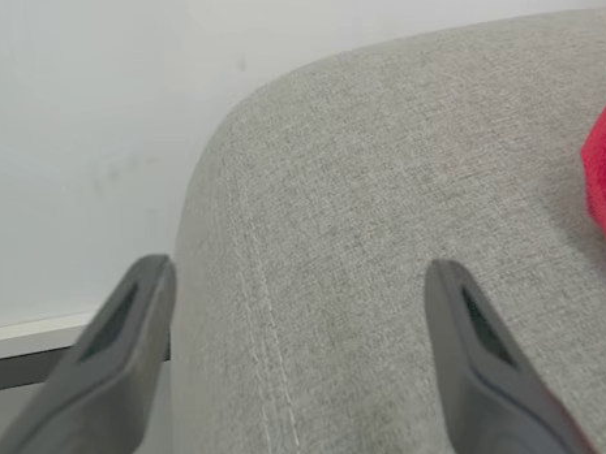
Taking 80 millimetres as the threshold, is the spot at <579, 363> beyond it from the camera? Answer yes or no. yes
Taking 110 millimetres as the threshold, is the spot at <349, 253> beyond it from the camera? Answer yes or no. yes
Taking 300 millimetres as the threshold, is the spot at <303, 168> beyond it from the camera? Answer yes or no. no
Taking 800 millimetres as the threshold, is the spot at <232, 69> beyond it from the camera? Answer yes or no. no
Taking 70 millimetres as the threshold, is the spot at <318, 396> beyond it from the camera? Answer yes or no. yes
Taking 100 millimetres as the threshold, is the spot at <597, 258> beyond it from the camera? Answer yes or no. yes
